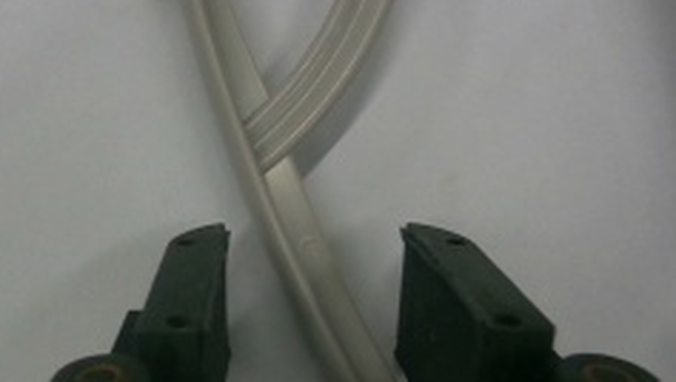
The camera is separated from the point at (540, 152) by 12.5 cm.
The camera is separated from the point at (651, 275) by 12.1 cm.
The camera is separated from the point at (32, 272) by 10.7 cm.
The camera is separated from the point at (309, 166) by 11.9 cm.
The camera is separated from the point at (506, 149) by 12.4 cm.
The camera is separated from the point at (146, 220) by 11.2 cm.
